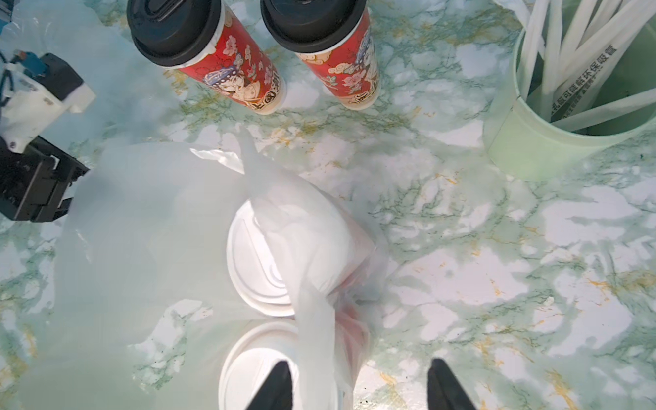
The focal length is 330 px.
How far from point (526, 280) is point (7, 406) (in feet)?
2.337

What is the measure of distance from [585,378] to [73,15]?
856 millimetres

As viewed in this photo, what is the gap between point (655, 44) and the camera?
0.209 m

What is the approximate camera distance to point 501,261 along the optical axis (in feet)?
1.144

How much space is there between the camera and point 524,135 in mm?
247

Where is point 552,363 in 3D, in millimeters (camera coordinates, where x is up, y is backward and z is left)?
(-150, -327, -227)

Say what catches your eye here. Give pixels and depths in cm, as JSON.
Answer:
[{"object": "green cup", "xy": [519, 140], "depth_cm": 26.3}]

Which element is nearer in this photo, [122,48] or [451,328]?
[451,328]

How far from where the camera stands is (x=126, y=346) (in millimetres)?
468

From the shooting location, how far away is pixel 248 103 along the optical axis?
40.7cm

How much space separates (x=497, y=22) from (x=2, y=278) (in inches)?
30.85

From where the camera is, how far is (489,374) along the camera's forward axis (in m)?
0.342

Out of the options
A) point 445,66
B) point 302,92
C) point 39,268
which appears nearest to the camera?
point 445,66

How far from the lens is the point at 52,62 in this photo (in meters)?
0.349

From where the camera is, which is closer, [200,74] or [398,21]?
[200,74]

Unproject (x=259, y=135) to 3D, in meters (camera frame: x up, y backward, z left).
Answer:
(0.088, -0.446, 0.089)

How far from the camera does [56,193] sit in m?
0.366

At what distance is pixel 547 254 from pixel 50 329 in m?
0.656
